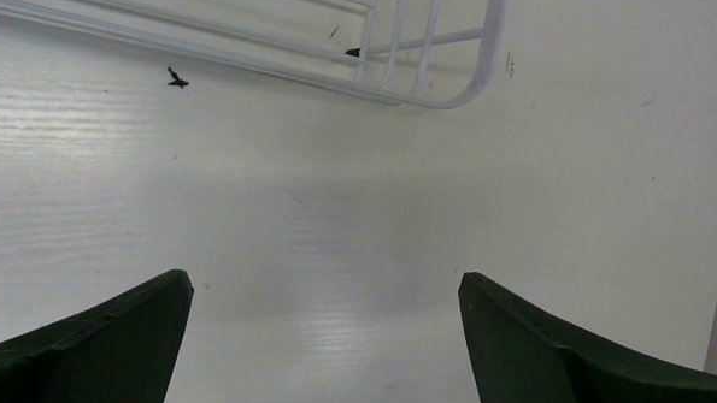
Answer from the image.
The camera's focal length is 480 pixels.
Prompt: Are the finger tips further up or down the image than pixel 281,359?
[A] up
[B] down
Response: A

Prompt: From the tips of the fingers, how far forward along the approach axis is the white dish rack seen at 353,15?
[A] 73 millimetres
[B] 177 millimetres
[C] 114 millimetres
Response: B

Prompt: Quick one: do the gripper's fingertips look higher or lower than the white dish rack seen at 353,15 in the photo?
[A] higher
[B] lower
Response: B

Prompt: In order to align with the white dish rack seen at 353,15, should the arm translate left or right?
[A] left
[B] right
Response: B

